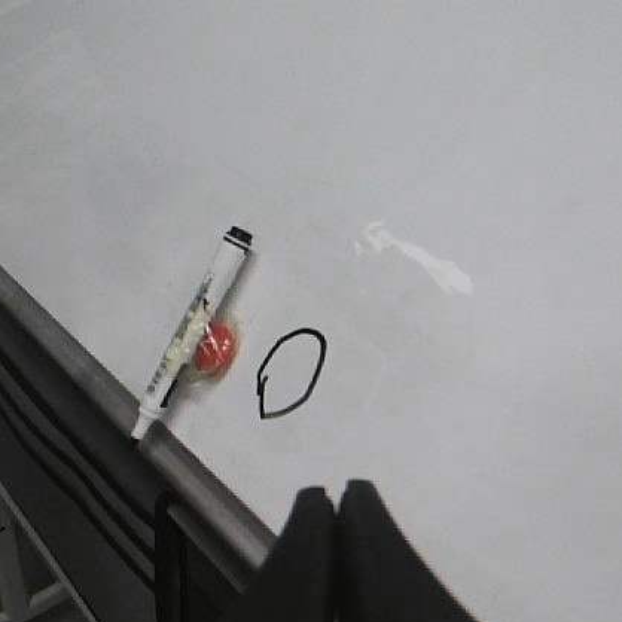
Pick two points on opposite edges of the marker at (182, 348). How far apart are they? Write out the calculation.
Actual size ≈ 12.9 cm
Endpoints: (137, 440), (242, 231)
Size in the image = √((242 − 137)² + (440 − 231)²) = 234 px
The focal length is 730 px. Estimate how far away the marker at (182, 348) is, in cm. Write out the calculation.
Depth = focal length × actual size ÷ size in the image = 730 × 12.9 ÷ 234 = 40.2 cm
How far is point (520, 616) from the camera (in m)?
0.292
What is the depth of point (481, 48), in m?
0.349
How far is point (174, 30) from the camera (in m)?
0.480
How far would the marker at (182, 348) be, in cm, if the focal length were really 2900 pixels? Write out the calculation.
Depth = focal length × actual size ÷ size in the image = 2900 × 12.9 ÷ 234 = 159.9 cm
